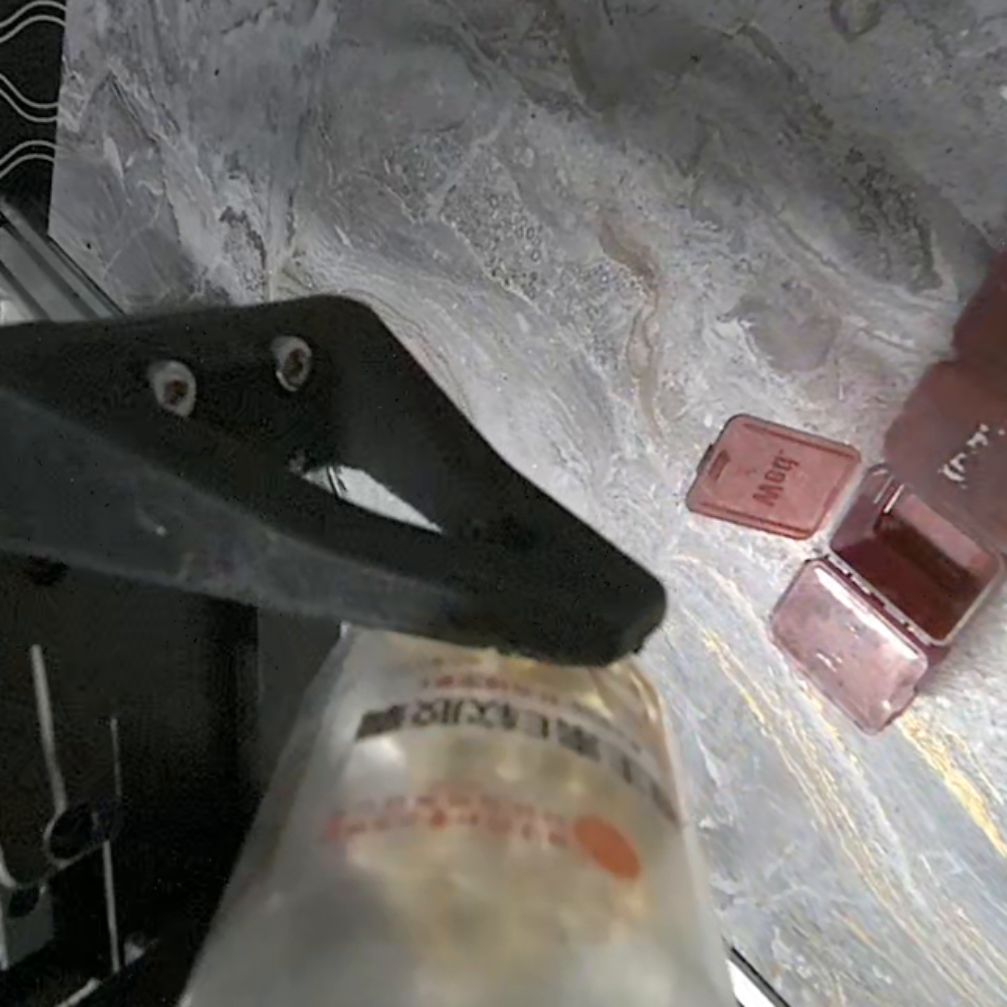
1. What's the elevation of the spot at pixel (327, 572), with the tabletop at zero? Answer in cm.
20.7
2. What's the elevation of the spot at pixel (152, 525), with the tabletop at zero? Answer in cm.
21.8
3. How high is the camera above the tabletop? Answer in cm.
27.1
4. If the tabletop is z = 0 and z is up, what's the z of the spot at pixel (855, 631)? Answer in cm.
2.2
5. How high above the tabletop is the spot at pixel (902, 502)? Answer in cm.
2.0
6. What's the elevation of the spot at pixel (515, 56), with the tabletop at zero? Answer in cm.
0.0
